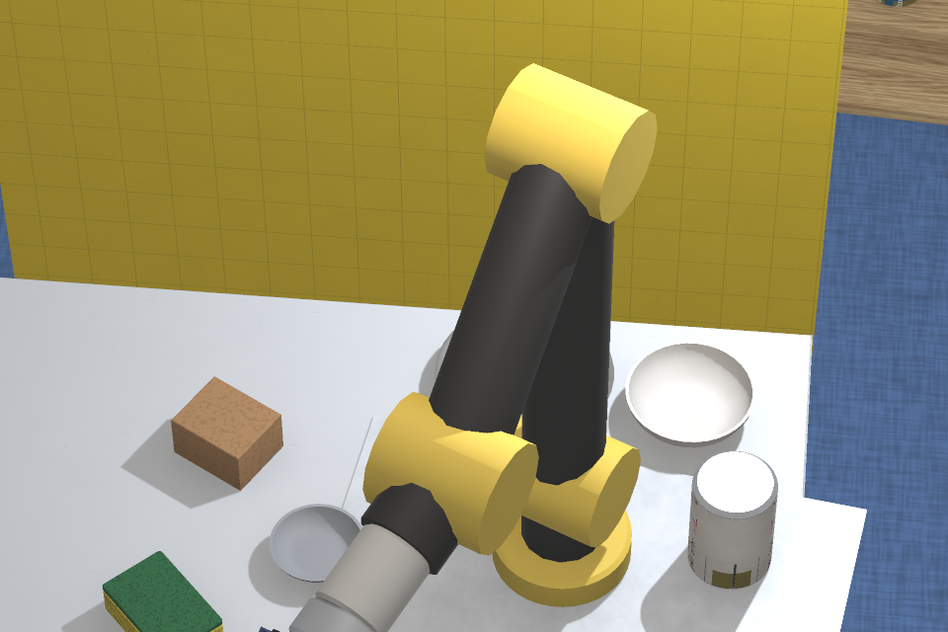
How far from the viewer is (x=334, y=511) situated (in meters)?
3.29

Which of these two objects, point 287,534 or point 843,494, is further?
point 843,494

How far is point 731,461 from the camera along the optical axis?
10.507 ft

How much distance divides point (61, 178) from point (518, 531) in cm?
72.3

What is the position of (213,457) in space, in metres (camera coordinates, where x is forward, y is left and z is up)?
(3.315, 0.233, -0.127)

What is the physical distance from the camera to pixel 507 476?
109.95 inches

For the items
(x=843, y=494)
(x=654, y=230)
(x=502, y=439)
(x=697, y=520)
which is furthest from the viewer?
(x=843, y=494)

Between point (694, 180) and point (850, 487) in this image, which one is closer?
point (694, 180)

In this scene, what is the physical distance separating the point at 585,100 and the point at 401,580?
393mm

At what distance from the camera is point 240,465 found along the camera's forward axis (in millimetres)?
3300

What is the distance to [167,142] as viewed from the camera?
3653mm

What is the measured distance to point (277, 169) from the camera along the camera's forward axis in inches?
144.38

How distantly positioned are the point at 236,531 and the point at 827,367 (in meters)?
1.33

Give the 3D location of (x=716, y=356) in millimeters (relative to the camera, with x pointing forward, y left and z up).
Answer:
(3391, -222, -37)

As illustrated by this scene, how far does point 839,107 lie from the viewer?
4720 millimetres

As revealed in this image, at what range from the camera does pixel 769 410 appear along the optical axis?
338.3cm

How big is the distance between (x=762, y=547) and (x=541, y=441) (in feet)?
0.79
